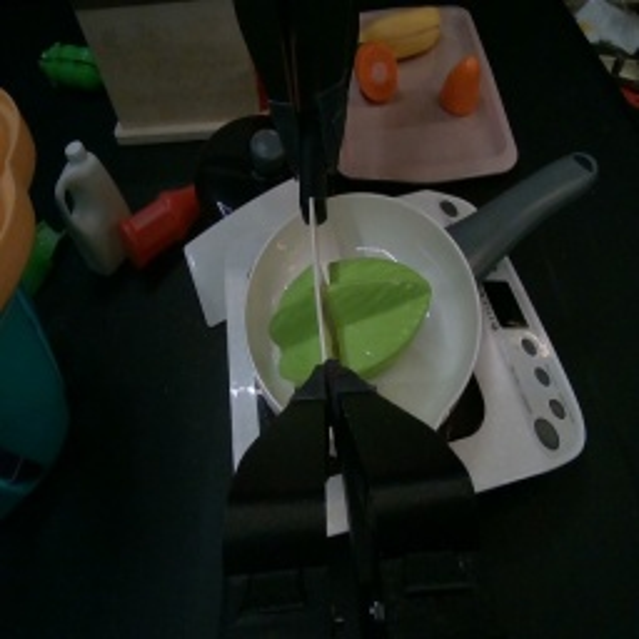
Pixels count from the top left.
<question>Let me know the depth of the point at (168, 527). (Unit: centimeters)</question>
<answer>21.8 cm from the camera.</answer>
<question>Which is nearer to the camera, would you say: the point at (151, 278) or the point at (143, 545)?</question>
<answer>The point at (143, 545) is in front.</answer>
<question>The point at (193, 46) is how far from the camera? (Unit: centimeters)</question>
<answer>35.4 cm or so.</answer>
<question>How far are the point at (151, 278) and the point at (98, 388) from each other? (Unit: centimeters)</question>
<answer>Looks like 7.4 cm.</answer>
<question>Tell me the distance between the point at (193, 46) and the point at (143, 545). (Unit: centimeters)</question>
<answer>I'd say 31.5 cm.</answer>
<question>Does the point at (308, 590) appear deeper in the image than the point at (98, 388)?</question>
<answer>no</answer>
